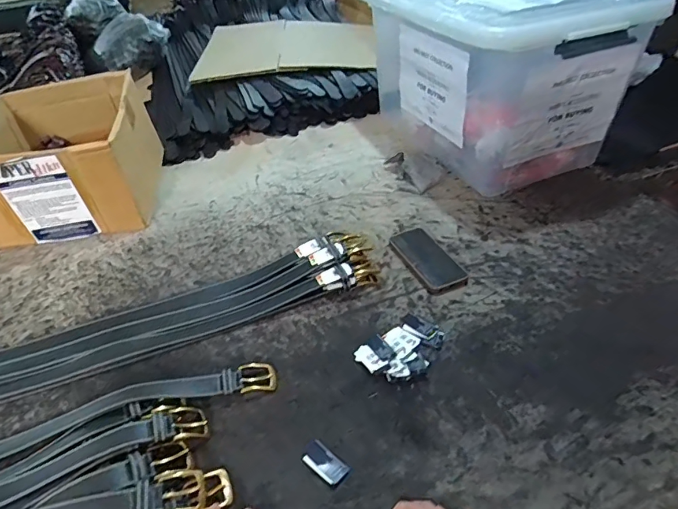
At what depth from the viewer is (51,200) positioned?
0.903 metres

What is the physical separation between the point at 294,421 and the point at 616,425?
43.2 centimetres

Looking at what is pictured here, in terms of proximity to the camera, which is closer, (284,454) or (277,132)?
(284,454)

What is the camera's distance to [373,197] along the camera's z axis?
1064 millimetres

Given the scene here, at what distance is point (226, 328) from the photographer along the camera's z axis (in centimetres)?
78.9

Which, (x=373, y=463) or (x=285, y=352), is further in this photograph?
(x=285, y=352)

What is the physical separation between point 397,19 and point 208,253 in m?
0.688

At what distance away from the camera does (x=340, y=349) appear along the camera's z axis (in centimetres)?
74.5

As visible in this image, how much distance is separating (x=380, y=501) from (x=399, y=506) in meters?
0.051

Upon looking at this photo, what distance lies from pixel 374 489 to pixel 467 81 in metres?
0.753

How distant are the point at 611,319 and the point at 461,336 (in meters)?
0.245

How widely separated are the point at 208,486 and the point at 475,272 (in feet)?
1.878

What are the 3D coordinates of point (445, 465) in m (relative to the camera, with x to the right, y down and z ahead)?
(0.134, 0.267, 0.603)

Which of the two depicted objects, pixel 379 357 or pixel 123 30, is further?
pixel 123 30

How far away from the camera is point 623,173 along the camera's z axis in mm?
1167

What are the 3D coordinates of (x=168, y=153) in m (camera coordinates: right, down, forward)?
(-0.473, -0.279, 1.232)

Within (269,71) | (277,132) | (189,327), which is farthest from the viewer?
(269,71)

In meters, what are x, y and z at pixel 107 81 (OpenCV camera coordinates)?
(-0.562, -0.420, 1.064)

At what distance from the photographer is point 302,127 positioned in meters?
1.318

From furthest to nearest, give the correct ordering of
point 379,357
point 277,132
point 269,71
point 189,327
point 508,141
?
point 269,71, point 277,132, point 508,141, point 189,327, point 379,357

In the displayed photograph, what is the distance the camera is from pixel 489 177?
41.27 inches

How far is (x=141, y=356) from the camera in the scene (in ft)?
2.470

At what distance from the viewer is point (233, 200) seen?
1075 mm
